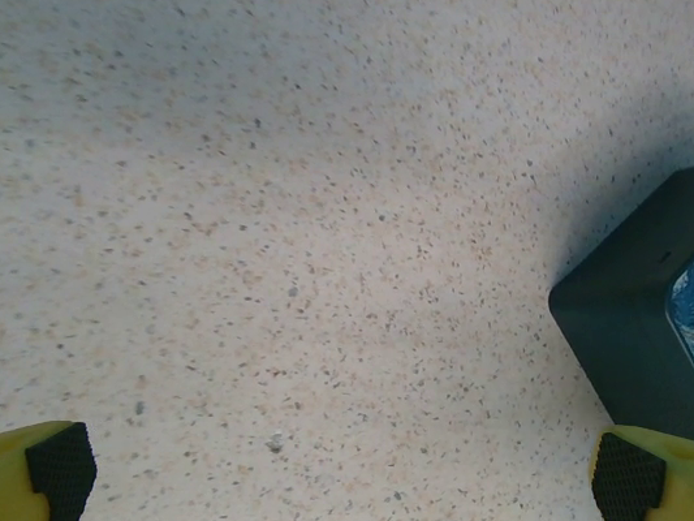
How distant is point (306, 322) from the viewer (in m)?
0.247

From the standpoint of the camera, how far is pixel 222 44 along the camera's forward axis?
0.791 ft

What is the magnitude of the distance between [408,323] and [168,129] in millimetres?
152

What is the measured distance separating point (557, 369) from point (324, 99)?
0.686 ft

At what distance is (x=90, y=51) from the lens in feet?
0.711

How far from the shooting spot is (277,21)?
254 millimetres

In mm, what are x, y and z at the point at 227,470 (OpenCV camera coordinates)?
(-54, 95, 225)

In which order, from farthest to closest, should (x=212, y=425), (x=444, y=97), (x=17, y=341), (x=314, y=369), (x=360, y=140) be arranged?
(x=444, y=97), (x=360, y=140), (x=314, y=369), (x=212, y=425), (x=17, y=341)

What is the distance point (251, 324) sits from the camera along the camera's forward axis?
0.236 m

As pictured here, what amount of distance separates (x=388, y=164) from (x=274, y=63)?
0.078 meters

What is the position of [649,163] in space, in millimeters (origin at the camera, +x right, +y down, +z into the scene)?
(212, -68, 360)

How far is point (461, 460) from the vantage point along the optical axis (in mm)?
276

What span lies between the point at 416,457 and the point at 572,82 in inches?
10.11

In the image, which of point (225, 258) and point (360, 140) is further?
point (360, 140)

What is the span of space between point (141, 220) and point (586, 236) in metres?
0.267

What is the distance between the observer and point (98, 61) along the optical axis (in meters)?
0.218

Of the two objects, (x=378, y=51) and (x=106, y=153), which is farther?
(x=378, y=51)

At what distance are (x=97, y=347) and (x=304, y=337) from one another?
92 mm

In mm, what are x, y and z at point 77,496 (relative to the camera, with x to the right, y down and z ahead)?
(-48, 42, 88)

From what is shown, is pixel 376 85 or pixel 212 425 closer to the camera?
pixel 212 425

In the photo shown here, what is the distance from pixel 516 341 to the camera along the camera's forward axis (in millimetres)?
298

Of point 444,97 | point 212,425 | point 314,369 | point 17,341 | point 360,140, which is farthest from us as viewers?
point 444,97

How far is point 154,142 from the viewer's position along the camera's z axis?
0.737 feet
